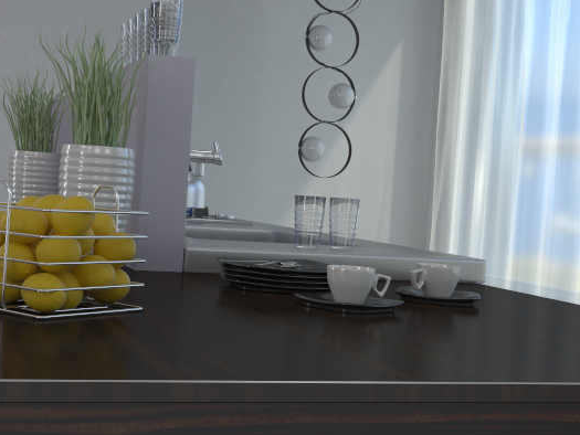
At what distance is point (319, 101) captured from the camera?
22.1ft

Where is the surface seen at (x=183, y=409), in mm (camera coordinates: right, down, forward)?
(-100, 181, 922)

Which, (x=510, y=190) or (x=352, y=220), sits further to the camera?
(x=510, y=190)

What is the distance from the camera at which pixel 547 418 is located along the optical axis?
1069mm

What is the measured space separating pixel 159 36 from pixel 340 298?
0.78 meters

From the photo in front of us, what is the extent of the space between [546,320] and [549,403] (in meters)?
0.59

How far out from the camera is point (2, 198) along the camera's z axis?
5.16 metres

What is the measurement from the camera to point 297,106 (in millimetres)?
6676

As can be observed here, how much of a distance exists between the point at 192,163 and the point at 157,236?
14.6 feet

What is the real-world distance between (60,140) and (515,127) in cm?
352

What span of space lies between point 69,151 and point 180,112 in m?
0.28

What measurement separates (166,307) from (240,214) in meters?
5.13

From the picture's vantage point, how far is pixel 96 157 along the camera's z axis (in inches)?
72.3

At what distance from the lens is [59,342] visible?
3.50 feet

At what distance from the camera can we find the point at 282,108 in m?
6.64

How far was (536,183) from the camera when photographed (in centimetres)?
577

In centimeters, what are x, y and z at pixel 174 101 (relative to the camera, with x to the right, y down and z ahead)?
(-24, -24, 201)

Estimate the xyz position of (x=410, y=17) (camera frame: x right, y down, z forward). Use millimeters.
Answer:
(840, -1408, 6946)

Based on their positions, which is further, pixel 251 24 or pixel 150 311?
pixel 251 24

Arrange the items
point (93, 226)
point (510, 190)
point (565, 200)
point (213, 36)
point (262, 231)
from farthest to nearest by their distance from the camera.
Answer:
1. point (213, 36)
2. point (510, 190)
3. point (565, 200)
4. point (262, 231)
5. point (93, 226)

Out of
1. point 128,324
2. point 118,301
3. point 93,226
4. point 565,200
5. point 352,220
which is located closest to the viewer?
point 128,324

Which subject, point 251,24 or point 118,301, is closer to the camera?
point 118,301

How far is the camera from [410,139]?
699cm
